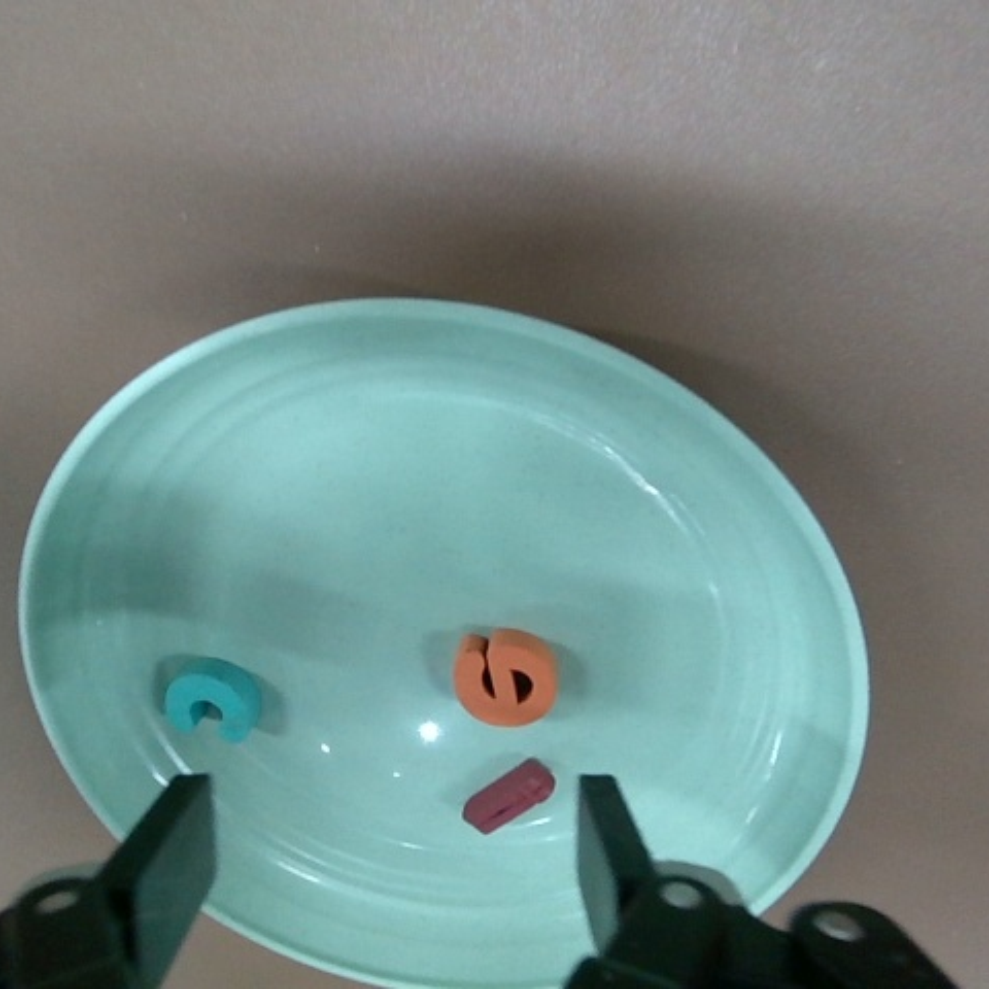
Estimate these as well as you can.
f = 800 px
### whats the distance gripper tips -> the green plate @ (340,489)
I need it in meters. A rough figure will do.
0.07

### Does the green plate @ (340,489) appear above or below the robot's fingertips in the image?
above

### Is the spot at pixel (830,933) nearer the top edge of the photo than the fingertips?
no

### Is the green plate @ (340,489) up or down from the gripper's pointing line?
up

